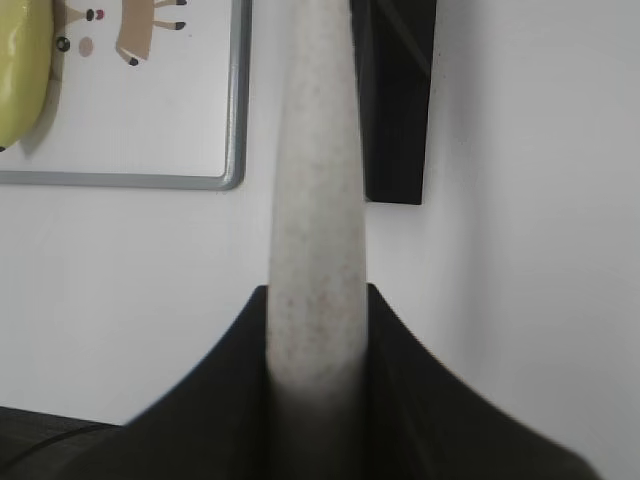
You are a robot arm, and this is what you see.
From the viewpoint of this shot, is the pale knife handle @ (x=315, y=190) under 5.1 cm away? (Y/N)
N
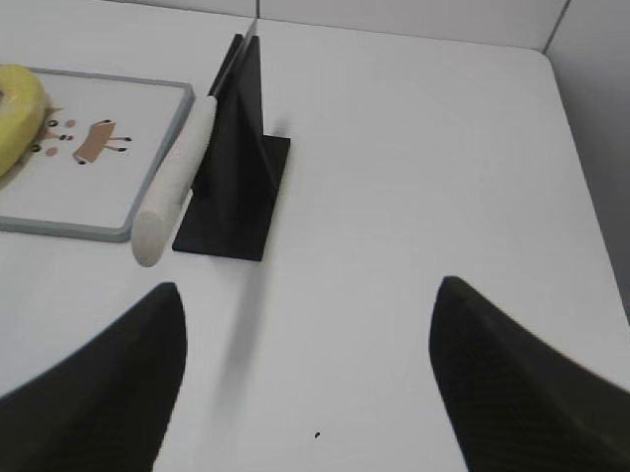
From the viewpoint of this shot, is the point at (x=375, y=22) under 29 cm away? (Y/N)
N
